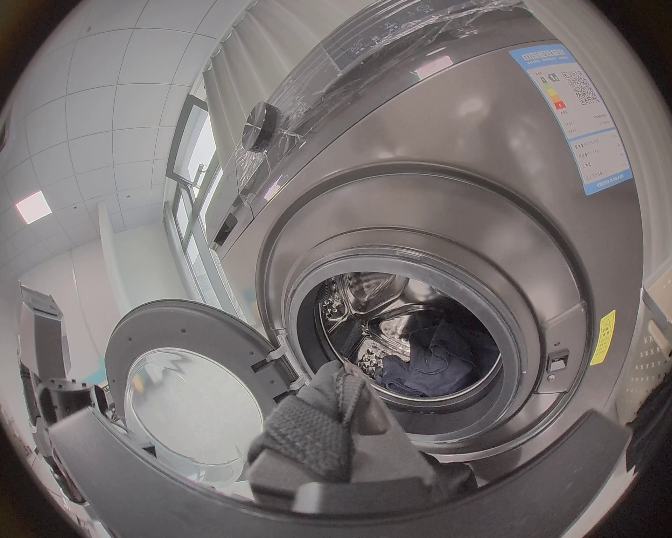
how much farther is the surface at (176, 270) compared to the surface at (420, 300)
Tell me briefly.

Roughly 237.6 centimetres farther from the camera.

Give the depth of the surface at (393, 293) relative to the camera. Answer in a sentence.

It's about 47.6 centimetres away.

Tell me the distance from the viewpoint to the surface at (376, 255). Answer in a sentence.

The depth is 15.7 centimetres.

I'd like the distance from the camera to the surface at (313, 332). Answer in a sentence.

It's about 32.1 centimetres away.

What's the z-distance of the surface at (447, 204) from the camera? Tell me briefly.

About 11.5 centimetres from the camera.

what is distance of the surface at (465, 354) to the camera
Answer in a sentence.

The camera is 29.9 centimetres from the surface at (465, 354).

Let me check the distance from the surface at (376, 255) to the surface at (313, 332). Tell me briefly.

roughly 22.1 centimetres

